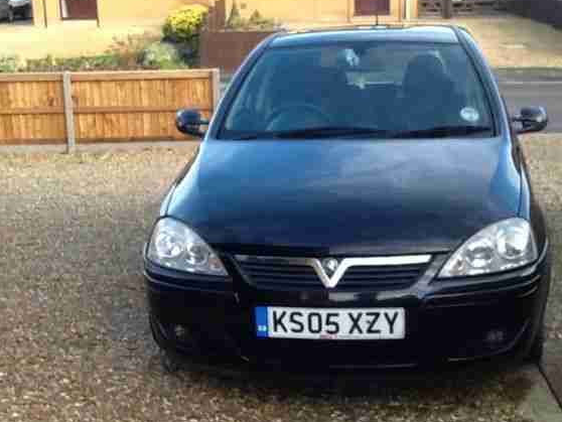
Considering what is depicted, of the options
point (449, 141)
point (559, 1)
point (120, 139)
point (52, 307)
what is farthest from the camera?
point (559, 1)

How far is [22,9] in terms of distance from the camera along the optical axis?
4058cm

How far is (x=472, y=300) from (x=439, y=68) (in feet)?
6.35

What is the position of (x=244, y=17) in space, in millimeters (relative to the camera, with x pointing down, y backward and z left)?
(-7038, -33754, 1336)

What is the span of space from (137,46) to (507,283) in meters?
23.7

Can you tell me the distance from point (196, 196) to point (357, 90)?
1.39m

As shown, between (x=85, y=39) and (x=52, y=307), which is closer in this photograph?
(x=52, y=307)

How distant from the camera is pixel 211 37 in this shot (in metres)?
22.5

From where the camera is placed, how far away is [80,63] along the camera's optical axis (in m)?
21.0

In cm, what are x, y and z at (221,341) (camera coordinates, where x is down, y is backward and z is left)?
(57, -402, 26)

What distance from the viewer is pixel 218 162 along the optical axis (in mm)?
4722

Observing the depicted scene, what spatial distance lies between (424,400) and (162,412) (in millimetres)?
1191

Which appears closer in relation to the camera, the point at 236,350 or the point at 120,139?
the point at 236,350

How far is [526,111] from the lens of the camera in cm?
577

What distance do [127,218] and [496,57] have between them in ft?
59.2

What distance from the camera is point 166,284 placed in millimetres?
4113

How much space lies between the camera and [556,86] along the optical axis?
1918 cm

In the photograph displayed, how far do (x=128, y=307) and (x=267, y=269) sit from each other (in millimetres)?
1988

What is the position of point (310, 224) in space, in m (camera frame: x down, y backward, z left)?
(0.06, -3.97, -0.13)

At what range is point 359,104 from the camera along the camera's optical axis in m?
5.20

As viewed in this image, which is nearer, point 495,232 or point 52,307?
point 495,232

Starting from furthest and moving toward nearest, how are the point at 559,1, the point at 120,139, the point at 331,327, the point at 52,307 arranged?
the point at 559,1, the point at 120,139, the point at 52,307, the point at 331,327

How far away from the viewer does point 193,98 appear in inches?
464
